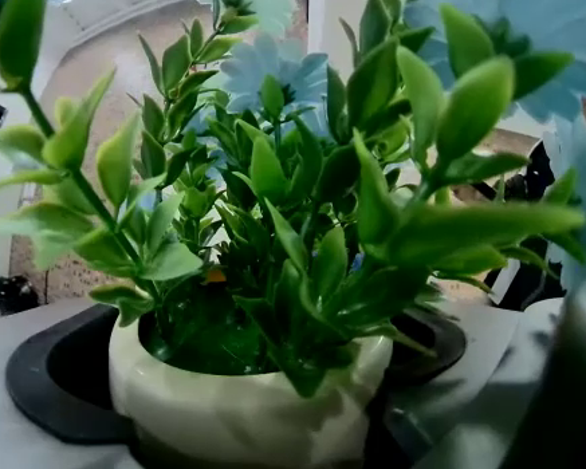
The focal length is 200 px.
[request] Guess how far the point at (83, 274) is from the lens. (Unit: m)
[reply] 1.47
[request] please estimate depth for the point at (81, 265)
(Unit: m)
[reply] 1.47
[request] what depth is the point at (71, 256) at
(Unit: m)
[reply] 1.46
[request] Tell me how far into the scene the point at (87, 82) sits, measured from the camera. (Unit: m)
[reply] 1.58
